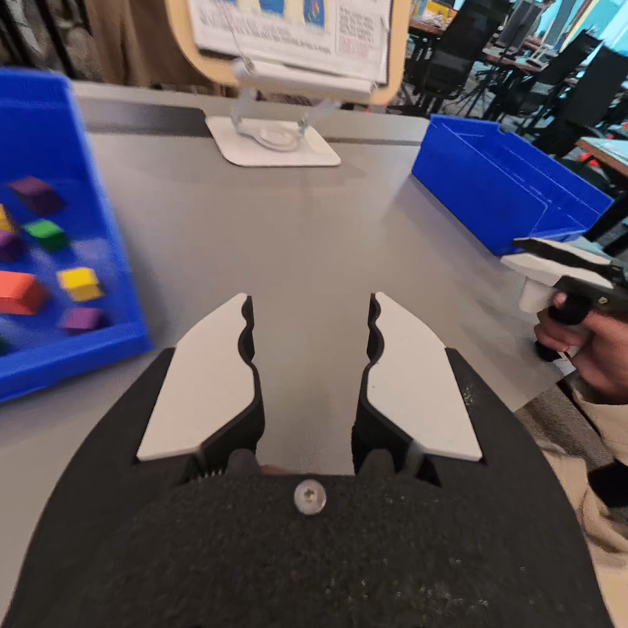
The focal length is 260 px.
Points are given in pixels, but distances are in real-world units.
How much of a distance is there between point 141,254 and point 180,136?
28.0cm

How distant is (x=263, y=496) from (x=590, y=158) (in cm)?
301.7

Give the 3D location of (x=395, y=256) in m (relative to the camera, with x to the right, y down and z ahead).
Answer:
(0.121, -0.085, 0.392)

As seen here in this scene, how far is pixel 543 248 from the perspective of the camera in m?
0.312

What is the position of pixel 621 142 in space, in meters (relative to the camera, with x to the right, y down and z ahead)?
(1.722, -0.961, 1.473)

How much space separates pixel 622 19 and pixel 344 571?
8.022 m

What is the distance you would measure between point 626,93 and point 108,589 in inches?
272.75

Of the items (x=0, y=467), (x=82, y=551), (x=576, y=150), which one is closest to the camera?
(x=82, y=551)

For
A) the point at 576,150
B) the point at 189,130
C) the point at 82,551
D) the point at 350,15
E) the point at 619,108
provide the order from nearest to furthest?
1. the point at 82,551
2. the point at 350,15
3. the point at 189,130
4. the point at 576,150
5. the point at 619,108

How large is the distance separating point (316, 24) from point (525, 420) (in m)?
1.478

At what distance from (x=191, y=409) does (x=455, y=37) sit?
10.886 ft

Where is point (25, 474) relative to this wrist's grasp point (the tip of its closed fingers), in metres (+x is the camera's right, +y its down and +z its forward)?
(-0.188, 0.115, 0.030)

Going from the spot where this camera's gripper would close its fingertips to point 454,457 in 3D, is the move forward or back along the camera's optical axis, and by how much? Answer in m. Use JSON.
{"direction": "back", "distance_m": 0.084}

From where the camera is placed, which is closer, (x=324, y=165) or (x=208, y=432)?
(x=208, y=432)

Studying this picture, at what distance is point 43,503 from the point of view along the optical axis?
168 mm

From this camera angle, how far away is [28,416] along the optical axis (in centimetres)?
19.0

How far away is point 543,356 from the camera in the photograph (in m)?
0.337

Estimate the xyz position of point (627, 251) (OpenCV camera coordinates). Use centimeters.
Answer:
(277.2, -55.3, 232.8)

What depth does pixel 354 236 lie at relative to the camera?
39.8 cm

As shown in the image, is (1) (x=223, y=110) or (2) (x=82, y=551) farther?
(1) (x=223, y=110)

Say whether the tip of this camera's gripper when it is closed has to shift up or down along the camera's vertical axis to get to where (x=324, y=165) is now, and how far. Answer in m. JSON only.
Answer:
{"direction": "up", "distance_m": 0.272}

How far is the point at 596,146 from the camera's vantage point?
1265 millimetres

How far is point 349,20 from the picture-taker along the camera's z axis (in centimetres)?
35.9

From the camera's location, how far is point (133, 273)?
27.5cm

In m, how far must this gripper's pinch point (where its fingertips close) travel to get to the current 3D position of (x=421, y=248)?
0.341

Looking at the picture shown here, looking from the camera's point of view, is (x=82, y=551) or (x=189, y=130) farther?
(x=189, y=130)

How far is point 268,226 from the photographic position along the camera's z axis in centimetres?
36.6
